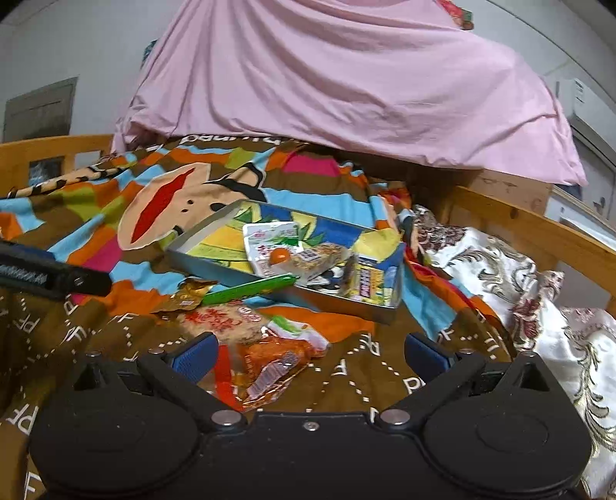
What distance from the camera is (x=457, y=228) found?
22.05 inches

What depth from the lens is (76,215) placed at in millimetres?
386

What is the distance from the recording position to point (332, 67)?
704mm

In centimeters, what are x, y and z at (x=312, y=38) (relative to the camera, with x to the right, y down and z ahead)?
(0.4, -73.3, 71.5)

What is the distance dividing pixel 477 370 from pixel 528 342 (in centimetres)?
24.5

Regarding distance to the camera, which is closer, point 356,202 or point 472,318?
point 472,318

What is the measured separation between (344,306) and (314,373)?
11.8 cm

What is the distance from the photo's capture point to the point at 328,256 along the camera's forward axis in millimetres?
442

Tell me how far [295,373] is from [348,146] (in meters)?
0.661

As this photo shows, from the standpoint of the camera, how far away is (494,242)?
461 millimetres

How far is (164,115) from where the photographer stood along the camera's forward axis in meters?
0.795

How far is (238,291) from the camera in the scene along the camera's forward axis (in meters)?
0.341

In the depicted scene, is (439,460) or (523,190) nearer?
(439,460)

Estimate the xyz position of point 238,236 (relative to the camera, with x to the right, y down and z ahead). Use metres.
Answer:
(-0.138, -0.056, 0.534)

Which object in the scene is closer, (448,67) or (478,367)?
(478,367)

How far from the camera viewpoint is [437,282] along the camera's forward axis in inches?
14.88

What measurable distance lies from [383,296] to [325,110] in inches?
23.69

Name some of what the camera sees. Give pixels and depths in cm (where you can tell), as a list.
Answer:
- green stick pack (250,289): 34.3 cm
- metal tray (200,265): 40.0 cm
- dark bar (46,275)
- floral cloth (520,277)
- small orange ball (279,255): 42.6 cm
- orange packet (270,365): 23.5 cm
